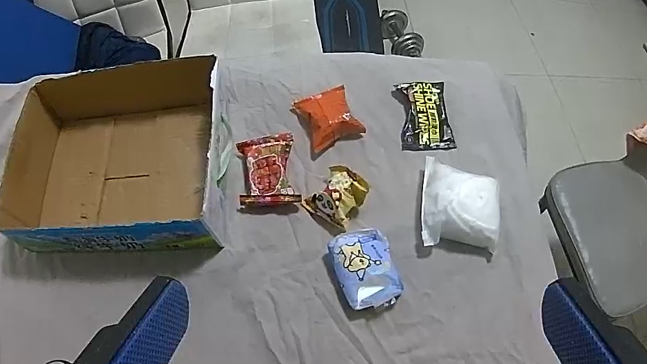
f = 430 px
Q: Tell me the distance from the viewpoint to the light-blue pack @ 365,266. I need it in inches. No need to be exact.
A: approx. 20 inches
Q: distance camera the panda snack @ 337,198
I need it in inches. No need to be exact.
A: approx. 21 inches
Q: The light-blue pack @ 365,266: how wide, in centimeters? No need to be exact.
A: approx. 7 centimeters
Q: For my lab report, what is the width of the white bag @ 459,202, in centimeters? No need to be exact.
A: approx. 11 centimeters
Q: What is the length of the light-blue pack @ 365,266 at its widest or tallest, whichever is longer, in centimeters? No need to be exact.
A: approx. 10 centimeters
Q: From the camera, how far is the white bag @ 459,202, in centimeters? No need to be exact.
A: approx. 54 centimeters
